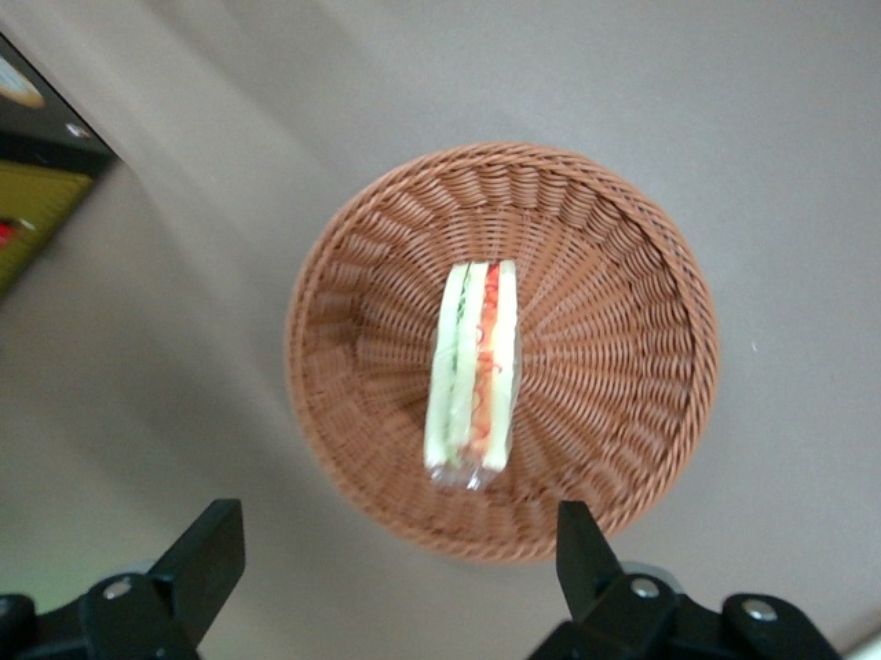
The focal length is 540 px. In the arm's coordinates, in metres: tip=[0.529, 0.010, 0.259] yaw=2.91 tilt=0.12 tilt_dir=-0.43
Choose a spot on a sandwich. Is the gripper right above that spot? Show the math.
Sandwich: at (472, 374)
Going straight down, the gripper lands at: (452, 388)
Offset right in the picture ~ 0.012 m
Offset up in the picture ~ 0.007 m
Picture right, in the arm's axes = (cos(yaw), sin(yaw)) = (cos(2.91), sin(2.91)) = (-0.973, 0.230)
Picture up, in the arm's axes = (-sin(yaw), cos(yaw)) = (-0.230, -0.973)
Move = offset right * picture right + offset up * picture up = 0.012 * (-0.973, 0.230) + 0.007 * (-0.230, -0.973) = (-0.013, -0.004) m
Target = tip + move = (0.529, 0.010) + (-0.013, -0.004) = (0.516, 0.006) m
Distance to move = sqrt((-0.013)**2 + (-0.004)**2) = 0.014 m
Lined up (within 0.02 m)? 0.014 < 0.02, so yes
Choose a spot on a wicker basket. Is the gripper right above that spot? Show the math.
Wicker basket: at (627, 358)
Going straight down, the gripper lands at: (452, 388)
Offset right in the picture ~ 0.121 m
Offset up in the picture ~ 0.003 m
Picture right, in the arm's axes = (cos(yaw), sin(yaw)) = (cos(2.91), sin(2.91)) = (-0.973, 0.230)
Picture up, in the arm's axes = (-sin(yaw), cos(yaw)) = (-0.230, -0.973)
Move = offset right * picture right + offset up * picture up = 0.121 * (-0.973, 0.230) + 0.003 * (-0.230, -0.973) = (-0.118, 0.025) m
Target = tip + move = (0.529, 0.010) + (-0.118, 0.025) = (0.411, 0.035) m
Distance to move = sqrt((-0.118)**2 + 0.025**2) = 0.121 m
Lined up (within 0.02 m)? 0.121 >= 0.02, so no
